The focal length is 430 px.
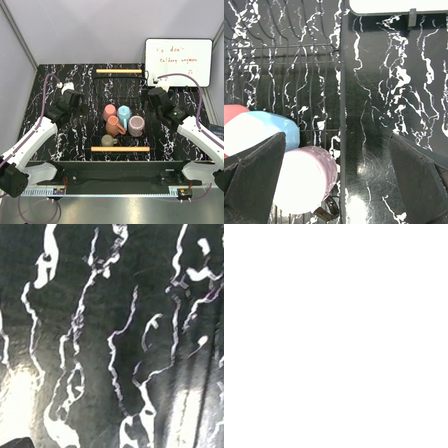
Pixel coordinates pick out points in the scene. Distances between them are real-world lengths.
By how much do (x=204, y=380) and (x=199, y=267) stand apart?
0.08 metres

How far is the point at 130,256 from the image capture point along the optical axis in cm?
31.4

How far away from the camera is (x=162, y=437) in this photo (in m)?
0.31

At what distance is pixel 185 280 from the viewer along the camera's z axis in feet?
1.03

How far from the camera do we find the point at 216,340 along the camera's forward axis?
12.21 inches

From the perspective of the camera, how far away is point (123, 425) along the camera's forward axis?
306 mm

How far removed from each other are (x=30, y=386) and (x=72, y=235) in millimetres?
109

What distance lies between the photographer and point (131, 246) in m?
0.32

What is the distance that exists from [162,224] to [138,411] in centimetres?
13.5

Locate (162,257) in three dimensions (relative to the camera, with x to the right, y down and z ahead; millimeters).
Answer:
(36, -56, 314)

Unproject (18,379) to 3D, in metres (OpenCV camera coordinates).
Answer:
(-0.065, 0.031, 0.309)

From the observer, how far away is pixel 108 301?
31.2 centimetres

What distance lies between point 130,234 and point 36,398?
0.437 ft

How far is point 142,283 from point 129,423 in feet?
0.33

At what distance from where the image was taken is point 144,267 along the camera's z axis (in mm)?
314

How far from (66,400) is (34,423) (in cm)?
2.8

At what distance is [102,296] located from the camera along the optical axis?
312 mm

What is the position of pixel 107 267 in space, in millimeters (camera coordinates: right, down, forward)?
(-3, -48, 314)
